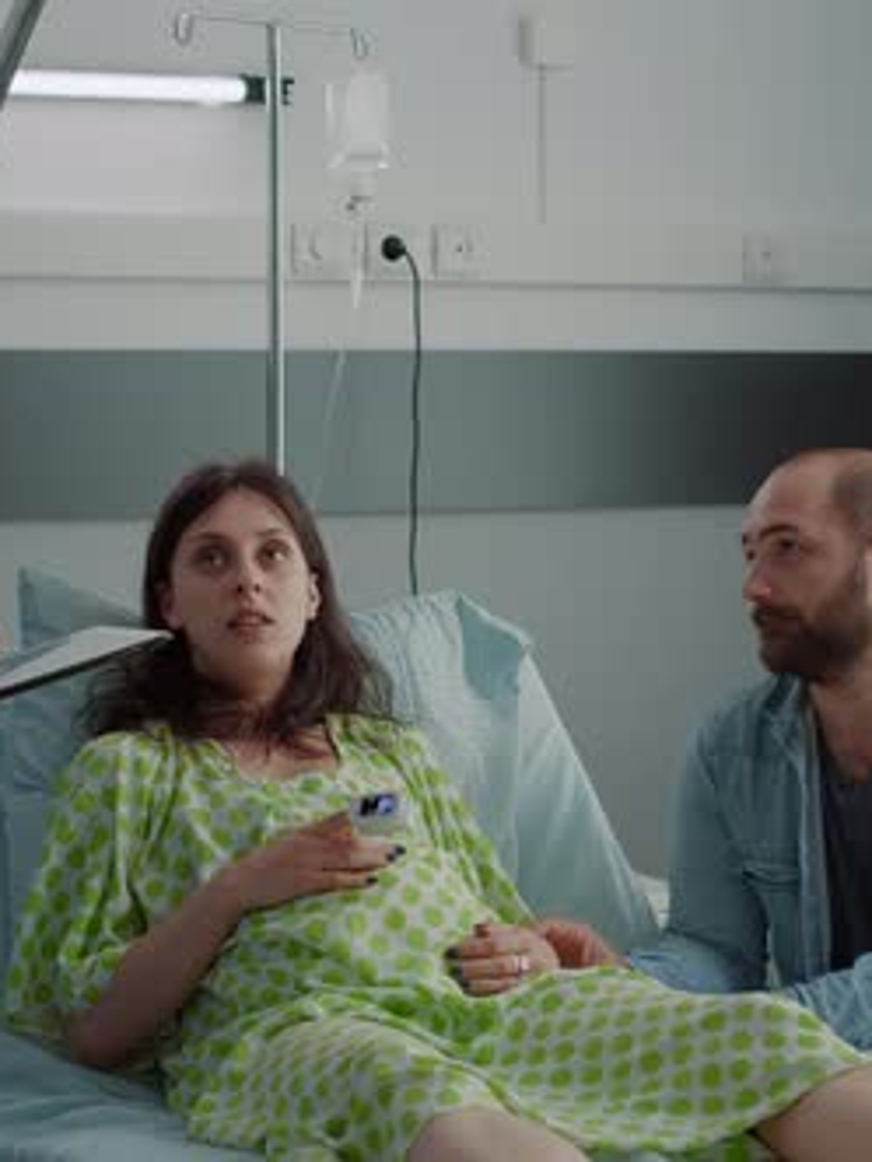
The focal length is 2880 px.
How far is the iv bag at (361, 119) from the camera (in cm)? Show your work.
Opposite edges: (360, 65), (360, 174)
Actual size: about 14.5 cm
Size in pixels = 174 - 65 = 109 px
Depth = focal length * actual size / size in pixels = 2880 * 14.5 / 109 = 383.1 cm
